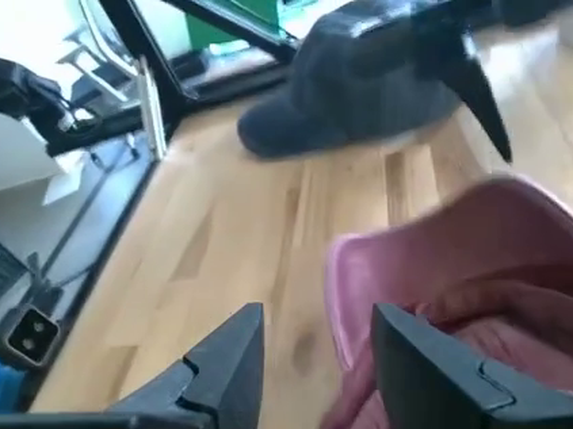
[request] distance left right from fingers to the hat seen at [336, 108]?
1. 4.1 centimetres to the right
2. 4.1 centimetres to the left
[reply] 1.
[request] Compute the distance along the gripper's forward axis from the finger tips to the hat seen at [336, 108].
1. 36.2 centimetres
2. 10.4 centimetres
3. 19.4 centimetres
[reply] 1.
